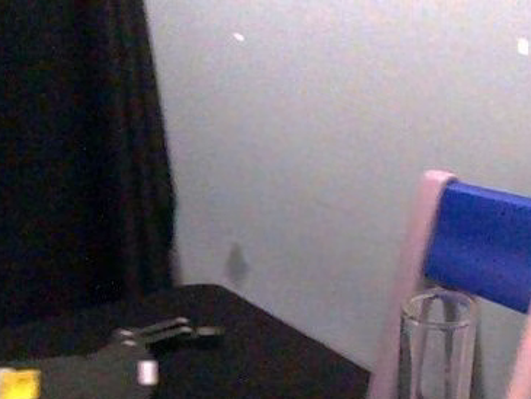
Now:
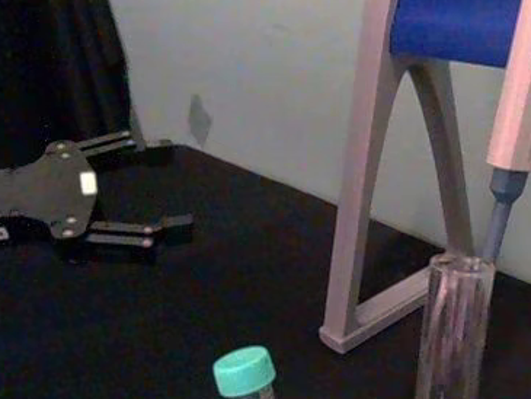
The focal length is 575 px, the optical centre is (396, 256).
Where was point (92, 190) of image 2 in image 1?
[150, 379]
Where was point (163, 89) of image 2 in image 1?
[207, 234]
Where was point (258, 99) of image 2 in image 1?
[295, 259]
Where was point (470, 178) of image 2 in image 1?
[488, 364]
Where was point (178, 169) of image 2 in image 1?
[213, 313]
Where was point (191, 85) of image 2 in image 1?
[234, 235]
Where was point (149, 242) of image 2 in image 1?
out of view
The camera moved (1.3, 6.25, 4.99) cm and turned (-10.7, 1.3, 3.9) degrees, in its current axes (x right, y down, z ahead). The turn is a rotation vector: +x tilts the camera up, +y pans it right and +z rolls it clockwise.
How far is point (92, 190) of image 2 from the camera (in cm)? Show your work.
In image 1: (150, 379)
Lens distortion: small
With the camera's turn undone = (150, 379) rotated by (10.7, -1.3, -3.9) degrees = (146, 287)
Disparity in y = 287 − 190 = 97 px
Pixels from centre = 287 − 256 = 31 px
Depth = (focal length × move down − pixels from centre × move ahead) ÷ disparity = (575 × 6.25 − 31 × 4.99) ÷ 97 = (3593.75 − 154.69) ÷ 97 = 3439.06 ÷ 97 = 35.5 cm
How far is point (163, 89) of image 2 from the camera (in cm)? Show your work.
In image 1: (207, 234)
Lens distortion: small
With the camera's turn undone = (207, 234) rotated by (10.7, -1.3, -3.9) degrees = (183, 138)
Disparity in y = 138 − 89 = 49 px
Pixels from centre = 138 − 256 = -118 px
Depth = (focal length × move down − pixels from centre × move ahead) ÷ disparity = (575 × 6.25 − (-118) × 4.99) ÷ 49 = (3593.75 − (-588.82)) ÷ 49 = 4182.57 ÷ 49 = 85.4 cm
